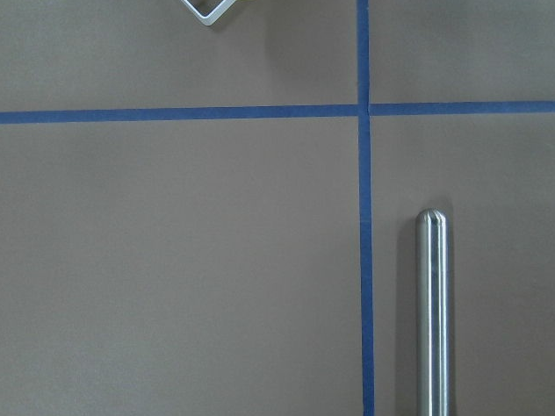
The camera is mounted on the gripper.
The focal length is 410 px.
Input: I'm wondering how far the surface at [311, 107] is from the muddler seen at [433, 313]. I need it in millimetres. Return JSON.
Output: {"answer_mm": 199}
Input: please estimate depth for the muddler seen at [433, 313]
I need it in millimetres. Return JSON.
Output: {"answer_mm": 337}
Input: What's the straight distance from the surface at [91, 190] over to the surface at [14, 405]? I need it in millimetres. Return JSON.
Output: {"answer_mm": 197}
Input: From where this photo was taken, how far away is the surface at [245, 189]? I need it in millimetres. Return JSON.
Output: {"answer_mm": 342}
